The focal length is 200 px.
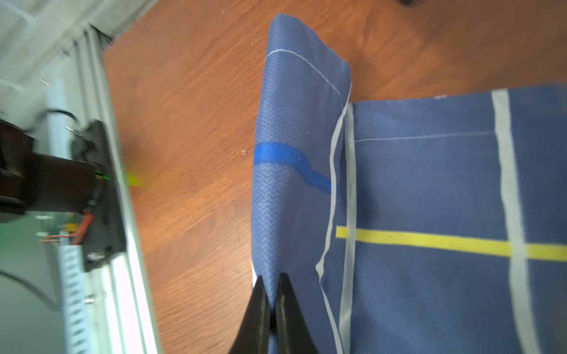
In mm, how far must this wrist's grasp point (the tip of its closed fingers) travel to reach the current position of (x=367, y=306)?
97

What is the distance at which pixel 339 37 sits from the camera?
0.643 ft

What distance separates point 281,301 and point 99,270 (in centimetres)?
29.5

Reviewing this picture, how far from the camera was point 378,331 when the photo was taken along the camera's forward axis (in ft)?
0.477

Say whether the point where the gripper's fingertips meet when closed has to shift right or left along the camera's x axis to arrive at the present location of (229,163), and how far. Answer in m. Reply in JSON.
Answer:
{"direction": "left", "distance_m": 0.053}

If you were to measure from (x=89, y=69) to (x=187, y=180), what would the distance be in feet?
0.971

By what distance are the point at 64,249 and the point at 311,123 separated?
14.80 inches

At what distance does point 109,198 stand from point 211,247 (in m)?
0.158

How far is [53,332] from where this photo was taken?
25.3cm

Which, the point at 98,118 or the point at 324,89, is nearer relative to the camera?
the point at 324,89

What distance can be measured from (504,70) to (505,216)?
0.103 metres

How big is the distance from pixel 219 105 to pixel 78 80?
0.309 meters

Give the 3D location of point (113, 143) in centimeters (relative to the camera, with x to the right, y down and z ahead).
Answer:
(-23.2, -4.3, 28.2)

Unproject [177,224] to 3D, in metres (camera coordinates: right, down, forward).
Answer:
(-0.114, 0.051, 0.227)

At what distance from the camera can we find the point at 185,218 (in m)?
0.224

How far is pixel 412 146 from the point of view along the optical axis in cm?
15.9

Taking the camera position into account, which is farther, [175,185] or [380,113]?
[175,185]

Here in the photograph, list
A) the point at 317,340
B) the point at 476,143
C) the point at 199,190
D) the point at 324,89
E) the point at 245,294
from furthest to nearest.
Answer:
the point at 199,190
the point at 245,294
the point at 476,143
the point at 324,89
the point at 317,340

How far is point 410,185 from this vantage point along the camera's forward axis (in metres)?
0.155

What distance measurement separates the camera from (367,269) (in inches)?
6.09

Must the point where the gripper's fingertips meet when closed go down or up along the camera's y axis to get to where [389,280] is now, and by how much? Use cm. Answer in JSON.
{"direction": "down", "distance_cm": 2.3}

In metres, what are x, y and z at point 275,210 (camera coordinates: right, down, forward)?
(-0.001, 0.014, 0.084)

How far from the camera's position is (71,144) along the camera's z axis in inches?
11.51

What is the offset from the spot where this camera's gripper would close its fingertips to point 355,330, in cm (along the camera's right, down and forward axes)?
(5.9, 5.8, 5.5)

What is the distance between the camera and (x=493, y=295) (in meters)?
0.132

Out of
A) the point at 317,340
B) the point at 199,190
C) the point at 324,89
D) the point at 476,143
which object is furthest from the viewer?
the point at 199,190

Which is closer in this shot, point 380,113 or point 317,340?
point 317,340
